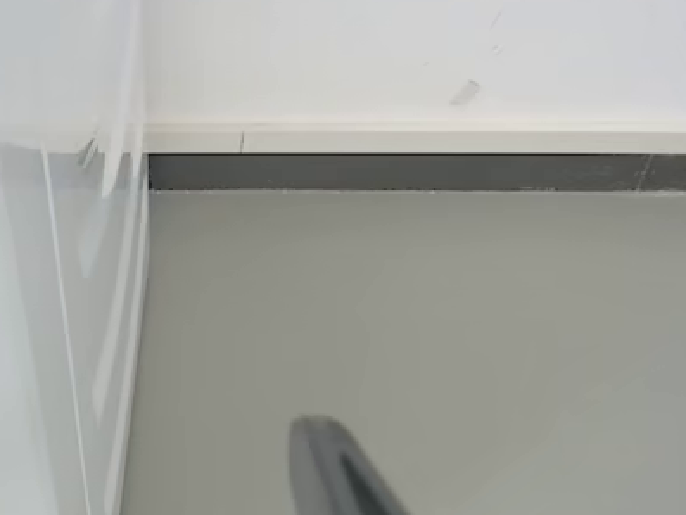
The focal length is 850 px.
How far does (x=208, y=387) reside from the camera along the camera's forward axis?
692 millimetres

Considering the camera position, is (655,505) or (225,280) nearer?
(655,505)

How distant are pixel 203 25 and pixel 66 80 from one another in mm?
508

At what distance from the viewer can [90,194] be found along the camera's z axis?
16.13 inches

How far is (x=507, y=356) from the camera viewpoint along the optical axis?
76.1 cm

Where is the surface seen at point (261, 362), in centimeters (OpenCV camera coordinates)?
(-6.7, 8.6, 72.4)

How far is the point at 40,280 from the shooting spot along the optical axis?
0.920 feet

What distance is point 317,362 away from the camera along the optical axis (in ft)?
2.40

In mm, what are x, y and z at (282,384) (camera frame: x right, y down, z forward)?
(-48, 102, 707)

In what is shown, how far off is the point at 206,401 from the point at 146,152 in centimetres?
30.0

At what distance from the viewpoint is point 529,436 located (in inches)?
27.30

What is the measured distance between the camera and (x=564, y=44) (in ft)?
2.85

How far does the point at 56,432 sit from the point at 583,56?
69.1cm

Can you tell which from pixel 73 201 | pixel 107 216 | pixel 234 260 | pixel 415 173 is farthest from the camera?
pixel 415 173

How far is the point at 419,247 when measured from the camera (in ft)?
2.86

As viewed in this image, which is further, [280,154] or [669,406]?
[280,154]

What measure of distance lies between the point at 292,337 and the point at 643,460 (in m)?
0.28

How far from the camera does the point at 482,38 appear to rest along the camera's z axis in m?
0.86

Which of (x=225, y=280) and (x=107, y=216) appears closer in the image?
(x=107, y=216)

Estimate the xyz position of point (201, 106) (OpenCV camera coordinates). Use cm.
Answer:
(-14.0, -15.0, 86.4)

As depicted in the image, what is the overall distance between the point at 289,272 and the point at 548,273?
0.23 m

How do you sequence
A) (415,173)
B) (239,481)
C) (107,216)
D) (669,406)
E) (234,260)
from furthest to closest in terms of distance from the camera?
(415,173) → (234,260) → (669,406) → (239,481) → (107,216)

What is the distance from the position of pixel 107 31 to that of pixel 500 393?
1.402 ft
